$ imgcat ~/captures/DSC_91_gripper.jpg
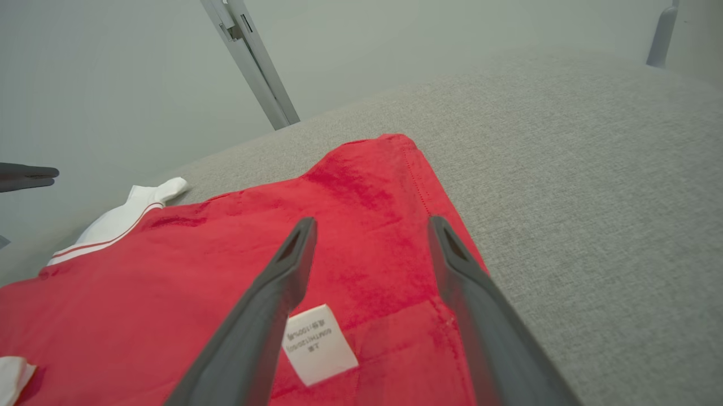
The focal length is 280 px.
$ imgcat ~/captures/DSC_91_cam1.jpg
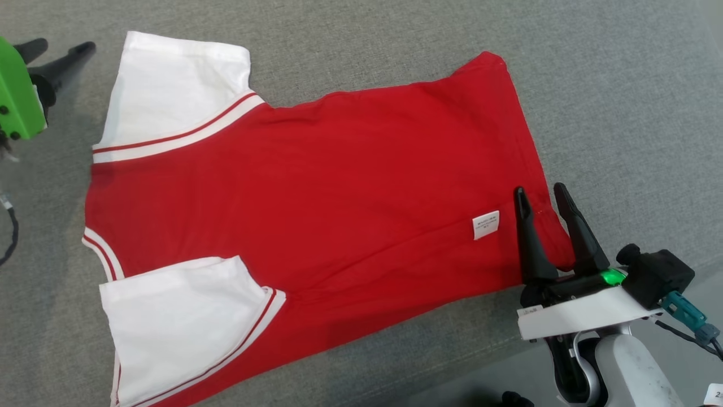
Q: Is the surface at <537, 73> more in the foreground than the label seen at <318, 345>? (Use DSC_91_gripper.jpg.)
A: no
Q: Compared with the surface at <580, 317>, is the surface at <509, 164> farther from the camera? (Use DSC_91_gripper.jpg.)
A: yes
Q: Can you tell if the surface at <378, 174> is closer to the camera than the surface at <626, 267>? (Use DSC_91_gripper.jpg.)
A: no
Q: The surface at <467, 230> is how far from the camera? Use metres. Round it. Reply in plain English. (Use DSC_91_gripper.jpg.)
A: The surface at <467, 230> has a depth from the camera of 0.17 meters.
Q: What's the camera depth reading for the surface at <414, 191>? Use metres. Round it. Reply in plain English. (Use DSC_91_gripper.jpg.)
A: The z-distance from the camera to the surface at <414, 191> is 0.20 meters.
